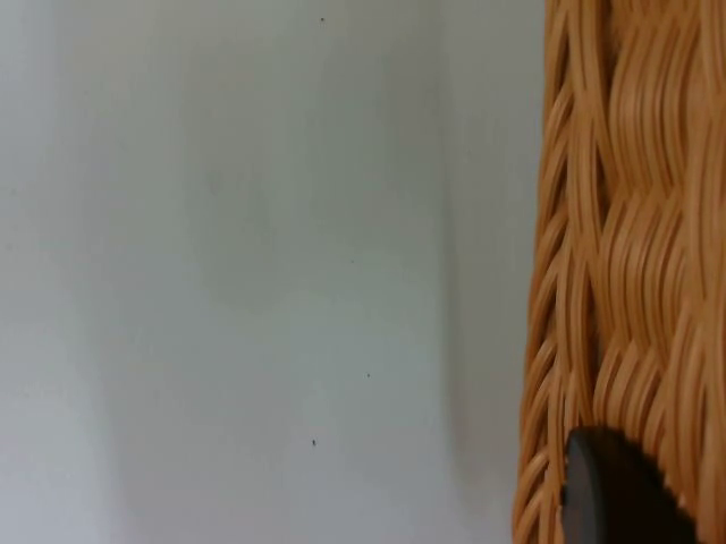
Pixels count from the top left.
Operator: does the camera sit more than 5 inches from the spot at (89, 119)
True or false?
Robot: True
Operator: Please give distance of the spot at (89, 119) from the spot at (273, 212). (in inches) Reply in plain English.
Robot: Approximately 2.3 inches.
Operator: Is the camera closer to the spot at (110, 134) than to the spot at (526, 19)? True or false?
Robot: True
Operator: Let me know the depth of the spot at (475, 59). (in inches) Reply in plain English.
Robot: 9.5 inches or so.
